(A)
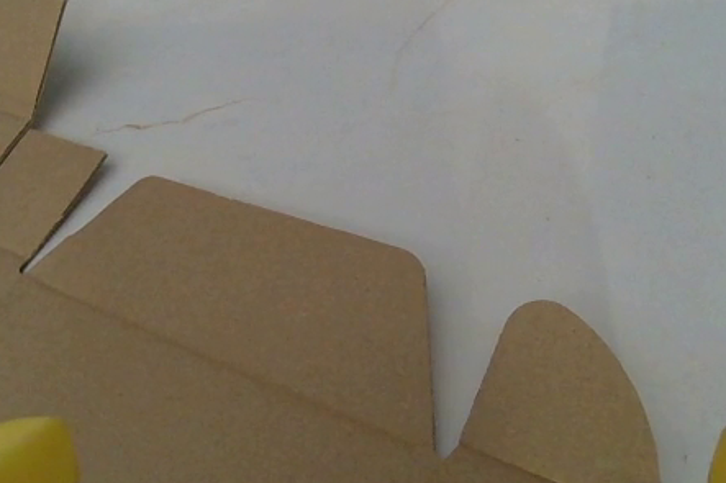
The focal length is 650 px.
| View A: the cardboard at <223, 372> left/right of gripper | Left. |
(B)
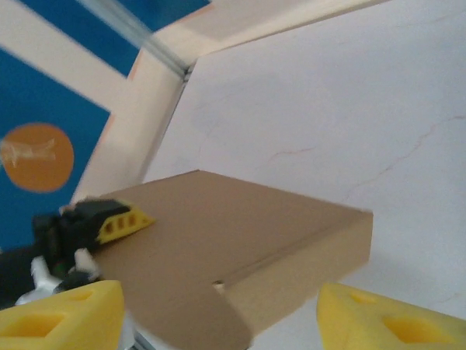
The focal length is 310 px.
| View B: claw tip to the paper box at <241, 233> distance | 0.15m. |
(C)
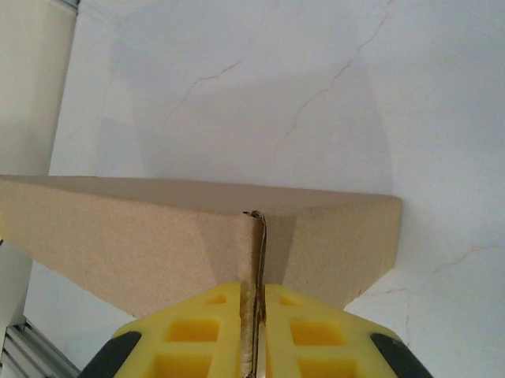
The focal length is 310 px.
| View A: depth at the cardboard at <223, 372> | 0.18m. |
